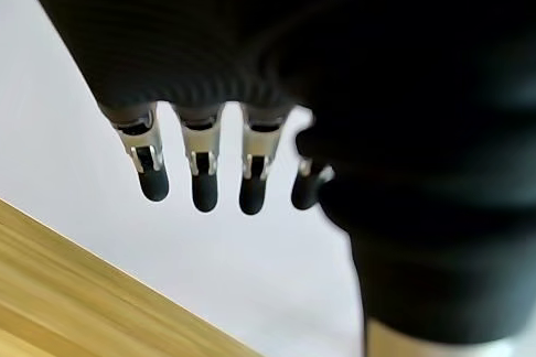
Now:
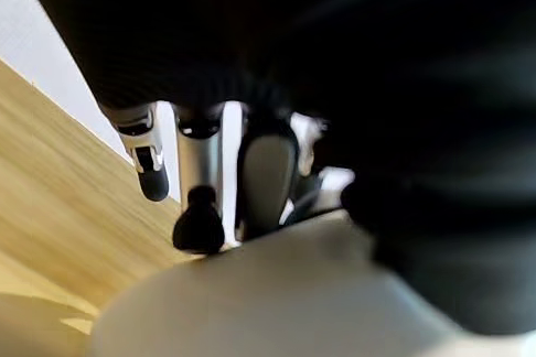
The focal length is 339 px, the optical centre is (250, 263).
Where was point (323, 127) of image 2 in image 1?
on the gripper
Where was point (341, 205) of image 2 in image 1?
on the gripper
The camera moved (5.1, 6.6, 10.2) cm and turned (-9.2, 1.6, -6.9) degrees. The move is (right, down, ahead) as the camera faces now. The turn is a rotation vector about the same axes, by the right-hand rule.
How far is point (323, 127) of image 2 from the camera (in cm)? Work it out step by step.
Match in image 1: it moves with the camera, so can't triangulate
Estimated depth: about 6.3 cm
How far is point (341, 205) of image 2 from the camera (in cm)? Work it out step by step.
Match in image 1: it moves with the camera, so can't triangulate
Estimated depth: about 7.1 cm
